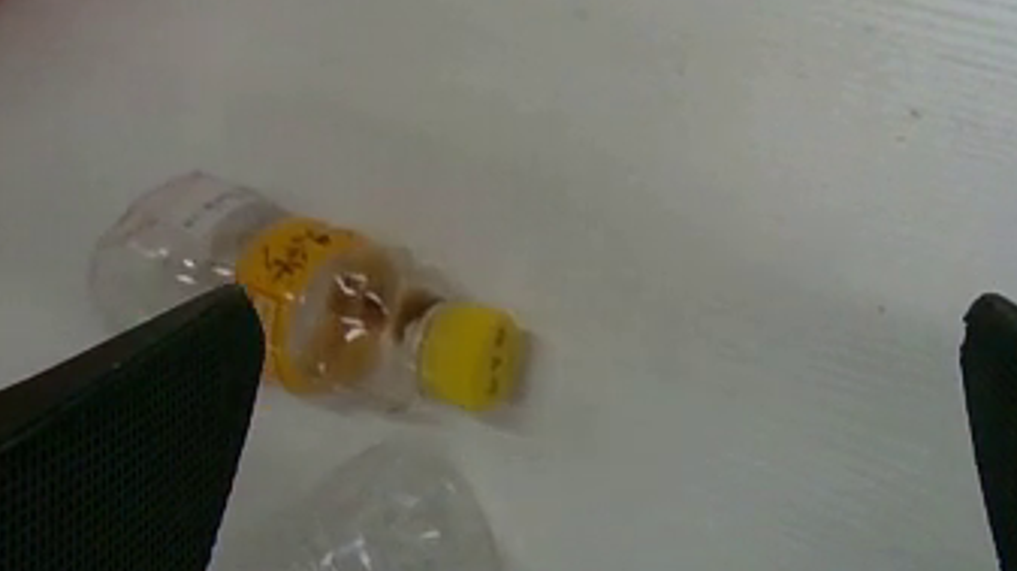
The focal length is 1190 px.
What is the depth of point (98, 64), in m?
0.472
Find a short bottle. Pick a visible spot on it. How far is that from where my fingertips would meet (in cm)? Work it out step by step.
Where the fingertips would meet: at (608, 313), depth ~ 14.9 cm
Short bottle: at (360, 321), depth ~ 38.4 cm
Forward = object depth - fingertip depth = 38.4 - 14.9 = 23.5 cm
Right of the fingertips ~ -9.0 cm
Down from the fingertips ~ 2.9 cm
Straight-line distance = sqrt(forward**2 + right**2 + down**2) = sqrt(23.5**2 + (-9.0)**2 + 2.9**2) = 25.3 cm
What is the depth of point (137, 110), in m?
0.464
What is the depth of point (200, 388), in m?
0.132
